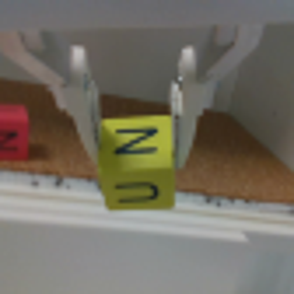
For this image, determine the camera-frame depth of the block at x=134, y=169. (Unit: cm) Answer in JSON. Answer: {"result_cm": 16.7}
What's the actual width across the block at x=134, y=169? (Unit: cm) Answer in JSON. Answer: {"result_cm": 3.4}
